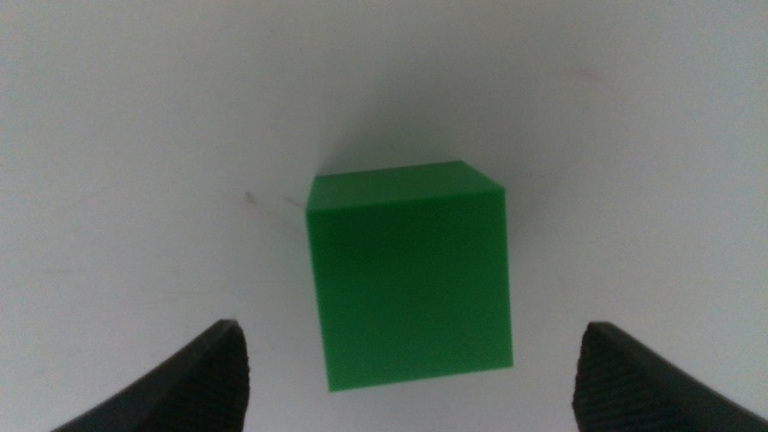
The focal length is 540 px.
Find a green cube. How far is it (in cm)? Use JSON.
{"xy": [406, 223], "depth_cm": 12.9}
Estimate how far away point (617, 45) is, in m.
0.17
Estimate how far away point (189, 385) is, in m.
0.09
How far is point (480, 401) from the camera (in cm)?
19.6
